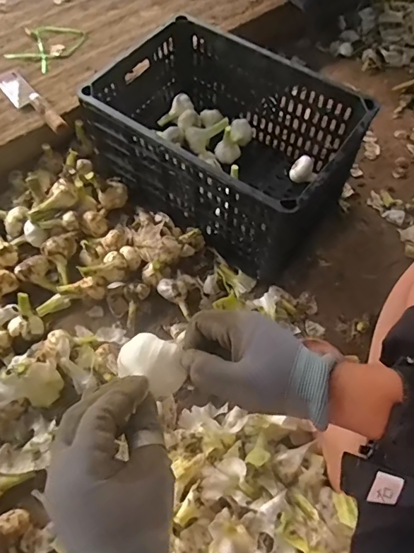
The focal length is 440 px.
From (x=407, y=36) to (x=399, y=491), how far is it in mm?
1204

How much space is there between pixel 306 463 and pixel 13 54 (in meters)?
1.030

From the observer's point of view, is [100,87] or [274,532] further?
[100,87]

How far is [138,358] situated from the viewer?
0.343 m

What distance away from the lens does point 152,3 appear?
1081 millimetres

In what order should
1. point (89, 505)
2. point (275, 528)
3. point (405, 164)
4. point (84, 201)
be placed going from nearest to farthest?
point (89, 505) → point (275, 528) → point (84, 201) → point (405, 164)

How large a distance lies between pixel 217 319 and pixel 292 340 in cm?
6.2

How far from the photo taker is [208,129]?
0.947m

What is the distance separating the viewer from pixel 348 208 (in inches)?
36.67

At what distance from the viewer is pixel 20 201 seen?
2.830ft

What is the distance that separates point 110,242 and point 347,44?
34.66 inches

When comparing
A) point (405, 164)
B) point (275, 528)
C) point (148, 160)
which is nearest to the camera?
point (275, 528)

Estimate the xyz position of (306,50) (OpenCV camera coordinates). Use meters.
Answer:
(0.269, -0.612, 1.182)

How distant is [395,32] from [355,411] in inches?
46.93

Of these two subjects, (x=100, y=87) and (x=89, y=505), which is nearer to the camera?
(x=89, y=505)

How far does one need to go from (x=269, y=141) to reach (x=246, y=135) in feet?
0.209

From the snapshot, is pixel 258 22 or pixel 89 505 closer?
pixel 89 505

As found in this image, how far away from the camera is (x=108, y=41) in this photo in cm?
101.5

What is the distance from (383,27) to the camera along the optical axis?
1.174 meters

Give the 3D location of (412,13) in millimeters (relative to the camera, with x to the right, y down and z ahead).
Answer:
(543, -696, 1154)

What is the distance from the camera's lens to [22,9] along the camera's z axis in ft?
3.524

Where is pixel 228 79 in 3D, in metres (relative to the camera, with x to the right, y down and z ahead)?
(0.045, -0.410, 0.909)

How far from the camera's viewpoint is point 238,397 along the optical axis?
318 mm
